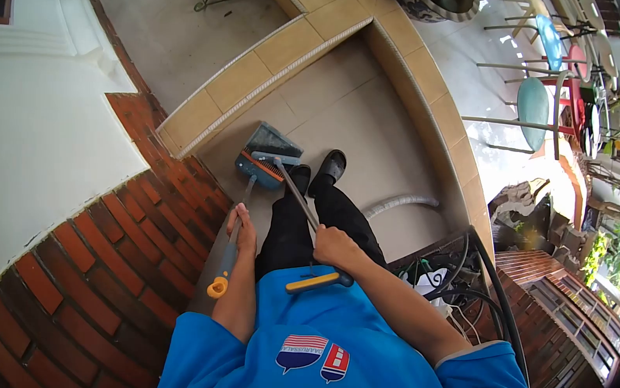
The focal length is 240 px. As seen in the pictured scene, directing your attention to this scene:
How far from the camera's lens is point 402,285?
1.179 ft

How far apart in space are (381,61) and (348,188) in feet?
2.131

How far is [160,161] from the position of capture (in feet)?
2.632

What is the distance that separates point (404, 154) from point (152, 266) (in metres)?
1.209

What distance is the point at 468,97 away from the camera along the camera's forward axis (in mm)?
1135

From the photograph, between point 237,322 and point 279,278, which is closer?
point 237,322

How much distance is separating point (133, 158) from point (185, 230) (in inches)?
12.39

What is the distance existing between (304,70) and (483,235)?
55.15 inches

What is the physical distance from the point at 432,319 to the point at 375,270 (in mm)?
133

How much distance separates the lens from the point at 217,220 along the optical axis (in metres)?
0.950

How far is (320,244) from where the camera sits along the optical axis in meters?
0.458

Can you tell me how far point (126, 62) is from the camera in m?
0.794

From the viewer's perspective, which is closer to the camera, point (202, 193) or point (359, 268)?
point (359, 268)

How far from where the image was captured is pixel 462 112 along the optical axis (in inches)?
46.67

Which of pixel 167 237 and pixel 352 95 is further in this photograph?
pixel 352 95

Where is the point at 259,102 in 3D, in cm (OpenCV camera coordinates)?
(-23.1, -42.2, 104.1)

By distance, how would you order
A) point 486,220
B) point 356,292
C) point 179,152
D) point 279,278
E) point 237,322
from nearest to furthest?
1. point 237,322
2. point 356,292
3. point 279,278
4. point 179,152
5. point 486,220

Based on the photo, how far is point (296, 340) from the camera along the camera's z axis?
271 millimetres

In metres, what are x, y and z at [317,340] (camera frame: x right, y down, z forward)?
(0.011, 0.187, 0.265)

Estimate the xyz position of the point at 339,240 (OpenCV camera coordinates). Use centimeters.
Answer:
(5.6, 8.8, 44.5)

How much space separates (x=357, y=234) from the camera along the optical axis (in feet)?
2.000

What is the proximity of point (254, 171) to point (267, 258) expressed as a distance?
57.8 cm

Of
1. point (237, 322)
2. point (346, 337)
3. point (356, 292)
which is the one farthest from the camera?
point (356, 292)
